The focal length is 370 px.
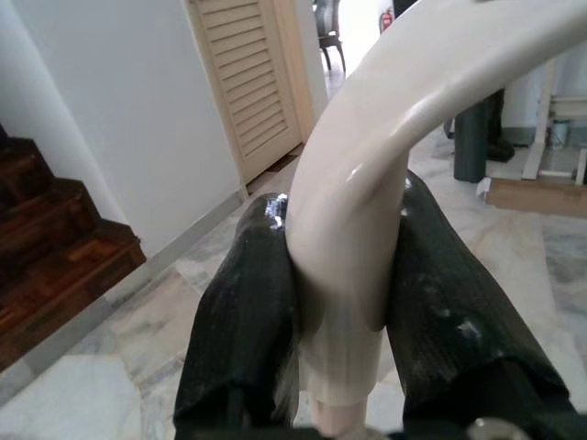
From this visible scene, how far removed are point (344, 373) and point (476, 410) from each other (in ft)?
0.107

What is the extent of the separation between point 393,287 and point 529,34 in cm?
5.6

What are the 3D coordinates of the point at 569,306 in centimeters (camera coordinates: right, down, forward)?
(69.8, 23.5, 94.2)

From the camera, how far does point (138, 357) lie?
1099 mm

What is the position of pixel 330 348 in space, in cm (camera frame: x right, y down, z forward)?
(0.8, 3.0, 8.3)

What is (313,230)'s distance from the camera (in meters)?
0.061

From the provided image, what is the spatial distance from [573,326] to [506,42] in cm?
108.7

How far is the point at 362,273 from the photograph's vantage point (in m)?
0.065

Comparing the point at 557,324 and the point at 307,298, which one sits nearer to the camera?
the point at 307,298

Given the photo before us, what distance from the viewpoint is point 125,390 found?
3.324ft

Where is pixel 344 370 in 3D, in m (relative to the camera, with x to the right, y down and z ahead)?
(0.012, 0.038, 0.090)

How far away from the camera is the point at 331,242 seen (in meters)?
0.061

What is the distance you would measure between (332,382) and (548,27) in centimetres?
9.1

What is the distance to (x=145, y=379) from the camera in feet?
3.379

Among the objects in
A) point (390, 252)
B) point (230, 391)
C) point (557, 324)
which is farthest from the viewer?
point (557, 324)

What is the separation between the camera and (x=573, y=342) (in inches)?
34.41

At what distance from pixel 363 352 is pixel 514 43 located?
0.238 ft

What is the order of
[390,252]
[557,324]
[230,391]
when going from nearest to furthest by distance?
1. [390,252]
2. [230,391]
3. [557,324]

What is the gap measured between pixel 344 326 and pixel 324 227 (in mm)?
26

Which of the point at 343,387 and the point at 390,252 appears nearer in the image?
the point at 390,252

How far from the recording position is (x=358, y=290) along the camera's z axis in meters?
0.067

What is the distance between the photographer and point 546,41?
0.239 ft
